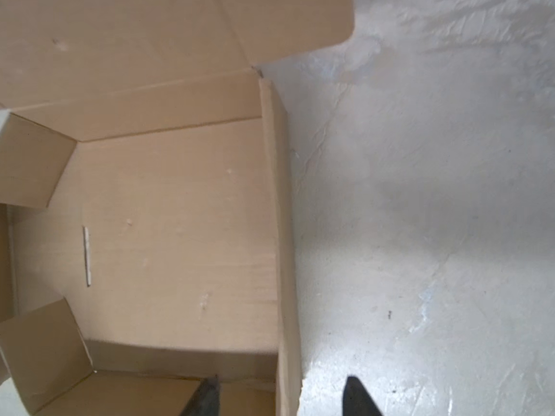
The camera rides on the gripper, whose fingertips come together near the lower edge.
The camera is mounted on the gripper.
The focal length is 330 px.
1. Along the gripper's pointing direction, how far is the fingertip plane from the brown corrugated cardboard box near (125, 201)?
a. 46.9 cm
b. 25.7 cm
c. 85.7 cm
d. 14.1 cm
d. 14.1 cm
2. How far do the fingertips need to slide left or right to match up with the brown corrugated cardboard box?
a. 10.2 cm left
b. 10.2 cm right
a. 10.2 cm left
